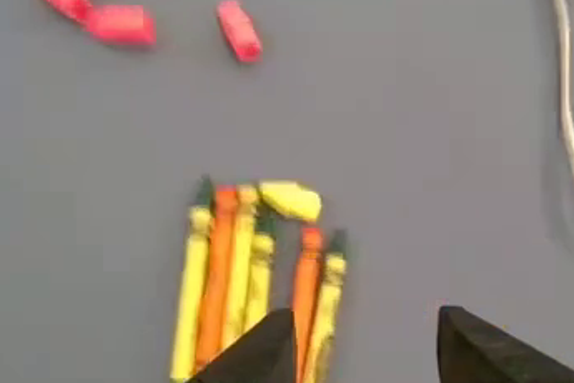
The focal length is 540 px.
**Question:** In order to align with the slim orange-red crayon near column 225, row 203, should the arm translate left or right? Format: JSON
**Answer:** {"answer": "left"}

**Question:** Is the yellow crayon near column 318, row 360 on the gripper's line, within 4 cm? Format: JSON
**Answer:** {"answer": false}

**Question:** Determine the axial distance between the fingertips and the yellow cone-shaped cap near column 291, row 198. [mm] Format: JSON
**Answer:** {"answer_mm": 125}

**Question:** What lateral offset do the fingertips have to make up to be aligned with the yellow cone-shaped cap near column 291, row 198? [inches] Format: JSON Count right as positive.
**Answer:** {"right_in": -0.8}

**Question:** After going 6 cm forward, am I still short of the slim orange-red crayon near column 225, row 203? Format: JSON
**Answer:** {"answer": true}

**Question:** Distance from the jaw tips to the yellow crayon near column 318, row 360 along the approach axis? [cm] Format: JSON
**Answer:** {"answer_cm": 9.8}

